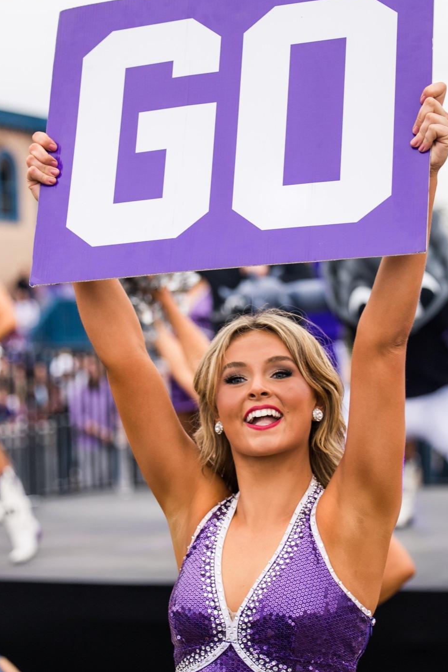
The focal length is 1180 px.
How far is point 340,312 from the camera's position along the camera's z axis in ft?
15.1

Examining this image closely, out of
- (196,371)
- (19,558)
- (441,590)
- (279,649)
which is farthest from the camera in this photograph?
(19,558)

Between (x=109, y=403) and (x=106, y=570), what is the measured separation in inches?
165

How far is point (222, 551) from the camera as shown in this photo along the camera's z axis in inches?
68.4

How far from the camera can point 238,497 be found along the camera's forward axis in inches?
72.2

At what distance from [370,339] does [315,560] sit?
33 cm

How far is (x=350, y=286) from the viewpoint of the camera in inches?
178

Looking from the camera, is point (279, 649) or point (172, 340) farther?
point (172, 340)

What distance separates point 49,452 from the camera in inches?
335

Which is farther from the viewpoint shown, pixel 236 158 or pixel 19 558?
pixel 19 558

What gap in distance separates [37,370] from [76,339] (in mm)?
10075

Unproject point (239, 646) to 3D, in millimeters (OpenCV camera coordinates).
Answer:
(21, 435, 1632)

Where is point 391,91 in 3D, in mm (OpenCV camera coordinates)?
(238, -347, 1676)

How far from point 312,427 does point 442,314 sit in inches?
107

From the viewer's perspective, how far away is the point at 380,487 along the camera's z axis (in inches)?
66.3

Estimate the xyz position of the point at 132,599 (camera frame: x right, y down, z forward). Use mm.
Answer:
(-298, 857, 3820)

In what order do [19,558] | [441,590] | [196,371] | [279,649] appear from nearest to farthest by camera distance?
[279,649] → [196,371] → [441,590] → [19,558]

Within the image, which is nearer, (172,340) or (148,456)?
(148,456)

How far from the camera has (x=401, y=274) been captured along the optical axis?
65.7 inches

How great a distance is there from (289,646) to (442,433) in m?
2.91

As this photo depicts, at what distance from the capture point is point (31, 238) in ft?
89.3

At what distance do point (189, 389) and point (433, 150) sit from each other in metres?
1.53

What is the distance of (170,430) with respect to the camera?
74.2 inches
